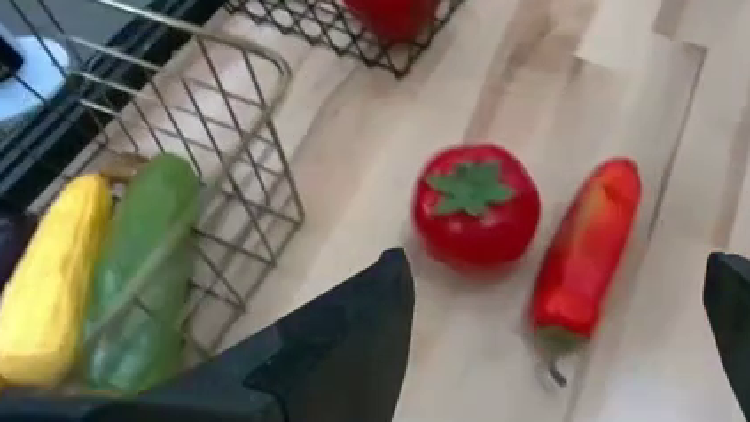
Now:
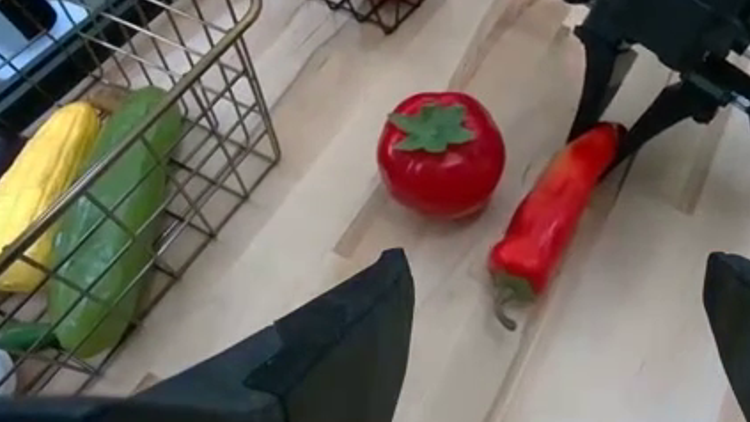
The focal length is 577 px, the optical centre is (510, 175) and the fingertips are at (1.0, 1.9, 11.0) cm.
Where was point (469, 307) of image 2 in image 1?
[516, 365]
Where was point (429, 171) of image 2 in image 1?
[470, 230]
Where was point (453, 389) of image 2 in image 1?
out of view
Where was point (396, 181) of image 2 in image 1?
[433, 240]
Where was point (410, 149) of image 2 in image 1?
[450, 211]
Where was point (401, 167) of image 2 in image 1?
[439, 227]
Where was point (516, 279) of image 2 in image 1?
[561, 331]
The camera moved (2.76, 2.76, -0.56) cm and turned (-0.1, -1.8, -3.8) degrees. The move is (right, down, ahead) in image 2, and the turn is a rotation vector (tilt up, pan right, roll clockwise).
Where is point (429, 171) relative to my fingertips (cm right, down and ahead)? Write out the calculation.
Match in image 1: (470, 230)
Lens distortion: small
With the camera's turn undone = (470, 230) rotated by (0.1, 1.8, 3.8) degrees = (485, 227)
Parallax in x = 485 - 429 = 56 px
Pixels from centre = 485 - 510 = -25 px
Depth = (focal length · move right - pixels from centre · move ahead) / parallax = (577 · 2.76 - (-25) · (-0.56)) / 56 = (1592.52 - 14) / 56 = 1578.52 / 56 = 28.2 cm
Right of the camera = (x - centre x) · depth / focal length = (429 - 510) · 28.2 / 577 = -4.0 cm
Down from the camera = (y - centre y) · depth / focal length = (171 - 175) · 28.2 / 577 = -0.2 cm
Offset = (right, down, depth) - fingertips = (-4.0, -0.2, 28.2) - (1.0, 1.9, 11.0) = (-5.0, -2.1, 17.2) cm
Between the fingers? no
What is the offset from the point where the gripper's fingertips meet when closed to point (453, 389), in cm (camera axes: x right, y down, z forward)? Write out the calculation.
Match in image 1: out of view, so can't triangulate
Depth ≈ 28.2 cm
Right of the camera = (x - centre x) · depth / focal length = (453 - 510) · 28.2 / 577 = -2.8 cm
Down from the camera = (y - centre y) · depth / focal length = (389 - 175) · 28.2 / 577 = 10.5 cm
Offset = (right, down, depth) - fingertips = (-2.8, 10.5, 28.2) - (1.0, 1.9, 11.0) = (-3.8, 8.6, 17.2) cm
Between the fingers? no
